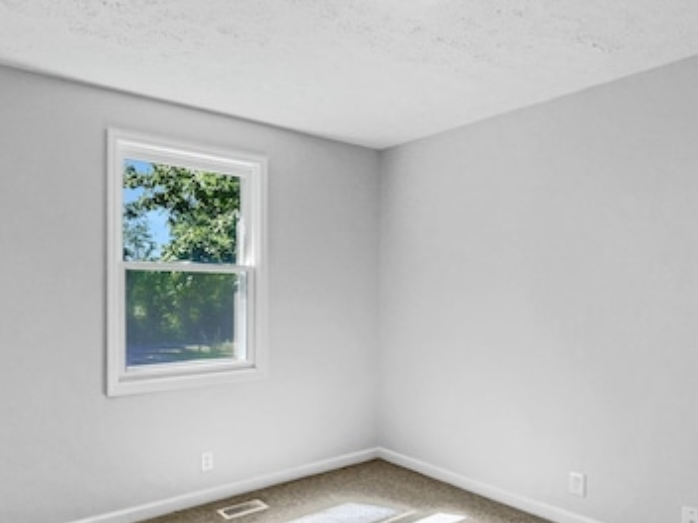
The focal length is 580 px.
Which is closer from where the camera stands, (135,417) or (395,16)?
(395,16)

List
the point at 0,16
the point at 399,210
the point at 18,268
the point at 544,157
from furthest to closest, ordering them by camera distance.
the point at 399,210, the point at 544,157, the point at 18,268, the point at 0,16

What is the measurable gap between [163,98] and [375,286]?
217cm

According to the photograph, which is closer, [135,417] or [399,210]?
[135,417]

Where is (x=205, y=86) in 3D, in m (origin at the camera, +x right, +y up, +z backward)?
(-0.83, 0.99, -3.31)

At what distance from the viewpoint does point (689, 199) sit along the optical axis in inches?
121

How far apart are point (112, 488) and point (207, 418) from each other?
2.32 feet

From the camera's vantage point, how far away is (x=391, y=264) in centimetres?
464

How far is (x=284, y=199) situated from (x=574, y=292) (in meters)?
2.01

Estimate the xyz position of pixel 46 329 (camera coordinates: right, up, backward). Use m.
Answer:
(-1.65, -0.38, -3.01)

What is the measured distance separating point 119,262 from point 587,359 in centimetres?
279

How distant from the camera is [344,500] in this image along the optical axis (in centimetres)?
372

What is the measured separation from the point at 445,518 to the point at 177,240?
2.43 meters

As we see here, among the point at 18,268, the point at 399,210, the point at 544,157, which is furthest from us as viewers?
the point at 399,210

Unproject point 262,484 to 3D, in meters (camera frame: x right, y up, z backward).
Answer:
(-0.61, -1.57, -3.90)

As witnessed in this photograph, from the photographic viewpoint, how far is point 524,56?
3.04 meters

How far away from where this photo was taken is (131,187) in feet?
11.5

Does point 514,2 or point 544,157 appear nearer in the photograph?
point 514,2

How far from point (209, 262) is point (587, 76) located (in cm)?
250

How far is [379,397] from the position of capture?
4.70 metres

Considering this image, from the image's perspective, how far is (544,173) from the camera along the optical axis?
12.1ft

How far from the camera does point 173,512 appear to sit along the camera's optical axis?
135 inches

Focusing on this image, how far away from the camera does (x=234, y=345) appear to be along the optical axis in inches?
156
